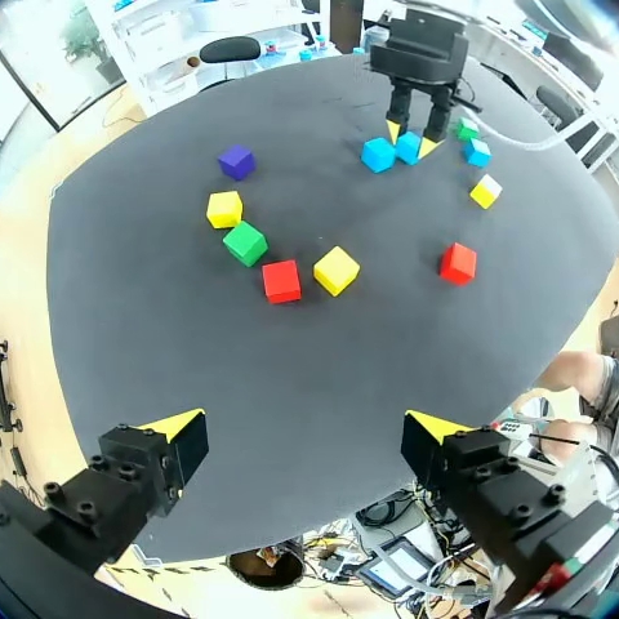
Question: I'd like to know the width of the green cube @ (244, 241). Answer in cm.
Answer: Around 3.9cm.

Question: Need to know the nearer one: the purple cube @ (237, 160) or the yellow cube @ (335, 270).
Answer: The yellow cube.

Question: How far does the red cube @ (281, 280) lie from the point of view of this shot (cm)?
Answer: Around 24.0cm.

